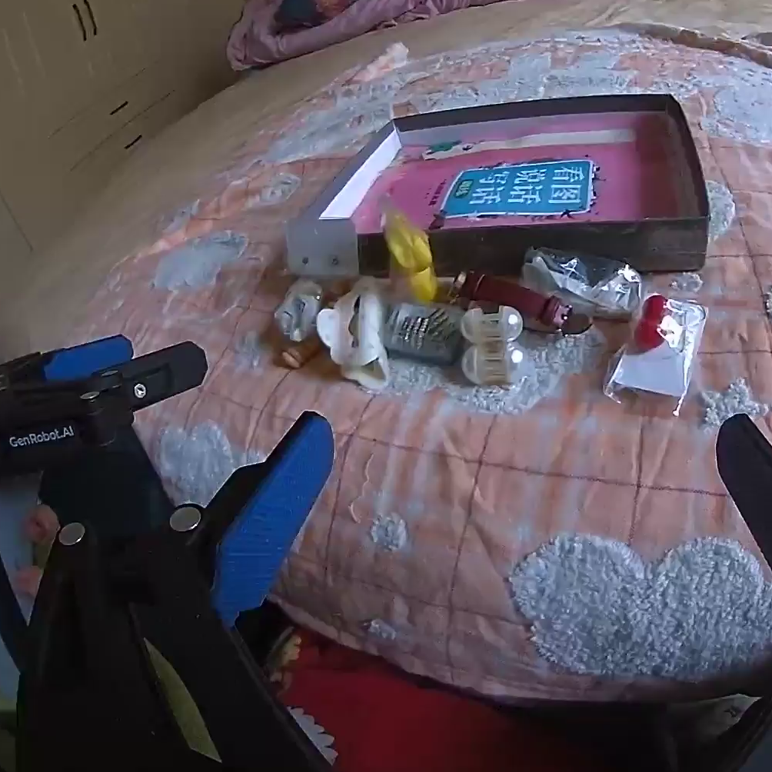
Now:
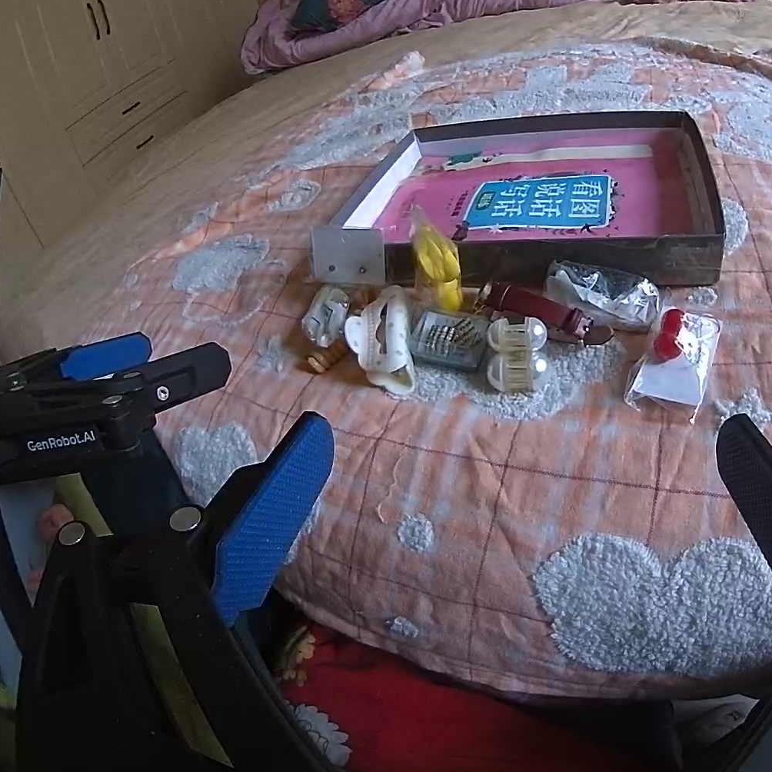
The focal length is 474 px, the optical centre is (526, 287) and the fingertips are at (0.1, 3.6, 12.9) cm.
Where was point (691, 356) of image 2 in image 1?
[674, 344]
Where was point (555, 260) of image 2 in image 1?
[532, 247]
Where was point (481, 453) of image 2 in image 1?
[455, 449]
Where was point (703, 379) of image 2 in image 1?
[687, 369]
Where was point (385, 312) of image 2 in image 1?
[358, 304]
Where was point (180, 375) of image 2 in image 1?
[157, 373]
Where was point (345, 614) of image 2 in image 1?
[324, 616]
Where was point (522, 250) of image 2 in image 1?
[498, 237]
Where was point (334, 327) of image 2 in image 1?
[307, 321]
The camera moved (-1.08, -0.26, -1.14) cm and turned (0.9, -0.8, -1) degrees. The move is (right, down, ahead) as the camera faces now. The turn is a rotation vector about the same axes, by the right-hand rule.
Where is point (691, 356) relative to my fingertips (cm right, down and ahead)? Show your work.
Same point in image 1: (674, 344)
Lens distortion: too large to triangulate
Depth by eye ~ 25.5 cm
Right of the camera ~ 9.3 cm
Down from the camera ~ 3.9 cm
Offset = (right, down, depth) - fingertips = (9.3, 3.9, 25.5) - (0.1, 3.6, 12.9) = (9.2, 0.3, 12.6) cm
Would closing now pinch that exact spot? no
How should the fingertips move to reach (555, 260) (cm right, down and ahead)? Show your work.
Same point in image 1: (532, 247)
Lens distortion: small
Without the rotation = (532, 247) rotated by (-0.9, 0.8, 1) degrees = (539, 255)
Parallax in x = 539 - 555 = -16 px
Pixels from centre = 539 - 526 = 13 px
Depth = (focal length * move right - pixels from centre * move ahead) / parallax = (474 * (-1.08) - 13 * (-1.14)) / (-16) = (-511.92 - (-14.82)) / (-16) = -497.1 / (-16) = 31.1 cm
Right of the camera = (x - centre x) * depth / focal length = (555 - 526) * 31.1 / 474 = 1.9 cm
Down from the camera = (y - centre y) * depth / focal length = (260 - 287) * 31.1 / 474 = -1.8 cm
Offset = (right, down, depth) - fingertips = (1.9, -1.8, 31.1) - (0.1, 3.6, 12.9) = (1.8, -5.4, 18.2) cm
Would closing now pinch that exact spot? no
